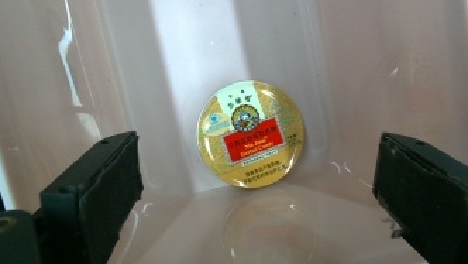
1. check: width of the round gold candy tin at pixel (251, 130) < 3 cm? Write 1 for yes and 0 for no.
0
2. Guess how far the round gold candy tin at pixel (251, 130) is from the lens.
Along the camera's viewing axis, the round gold candy tin at pixel (251, 130) is 19.7 cm out.
